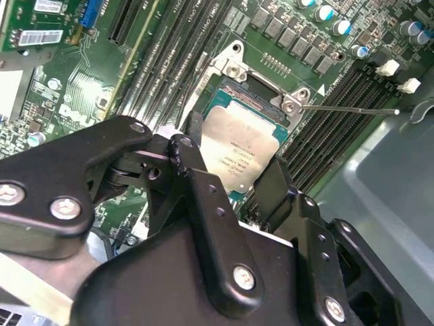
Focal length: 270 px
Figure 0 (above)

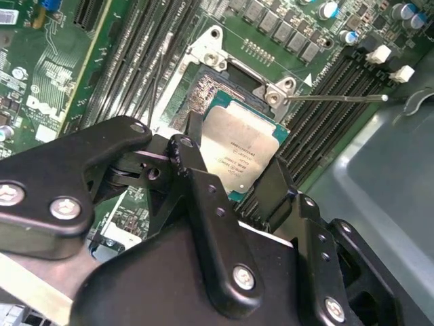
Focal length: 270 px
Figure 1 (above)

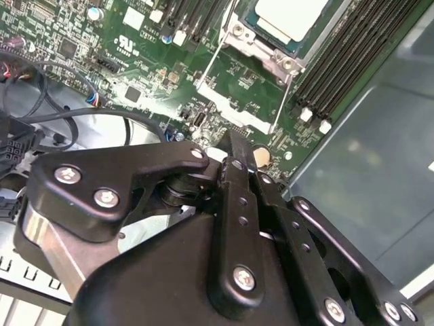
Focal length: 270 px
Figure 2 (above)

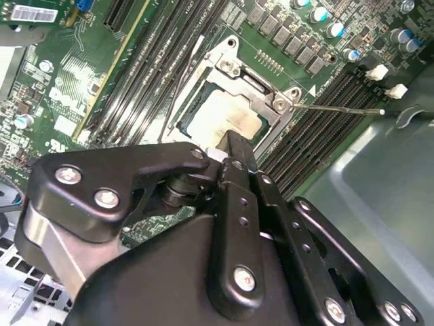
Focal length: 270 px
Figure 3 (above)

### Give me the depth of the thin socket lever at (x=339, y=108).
approximately 19.5 cm

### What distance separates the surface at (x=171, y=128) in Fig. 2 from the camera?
approximately 24.1 cm

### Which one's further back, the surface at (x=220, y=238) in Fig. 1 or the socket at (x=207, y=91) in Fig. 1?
the socket at (x=207, y=91) in Fig. 1

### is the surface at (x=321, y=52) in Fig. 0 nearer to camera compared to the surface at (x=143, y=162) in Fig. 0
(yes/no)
no

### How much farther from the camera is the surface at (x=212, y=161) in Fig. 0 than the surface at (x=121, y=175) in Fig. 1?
4.7 cm

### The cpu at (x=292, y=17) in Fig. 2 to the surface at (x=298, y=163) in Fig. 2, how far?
approximately 12.6 cm

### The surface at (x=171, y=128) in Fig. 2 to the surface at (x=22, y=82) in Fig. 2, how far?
approximately 13.8 cm

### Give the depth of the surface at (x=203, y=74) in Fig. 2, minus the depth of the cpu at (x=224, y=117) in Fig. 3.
3.0 cm

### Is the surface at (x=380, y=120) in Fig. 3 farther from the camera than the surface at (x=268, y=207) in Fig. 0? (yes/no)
yes

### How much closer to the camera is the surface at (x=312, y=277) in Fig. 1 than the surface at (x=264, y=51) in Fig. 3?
10.7 cm

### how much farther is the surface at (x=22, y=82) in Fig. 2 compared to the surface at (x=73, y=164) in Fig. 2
approximately 16.2 cm

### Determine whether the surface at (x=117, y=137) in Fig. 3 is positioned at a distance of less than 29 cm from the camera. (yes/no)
yes

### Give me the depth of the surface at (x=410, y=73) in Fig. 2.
approximately 18.9 cm

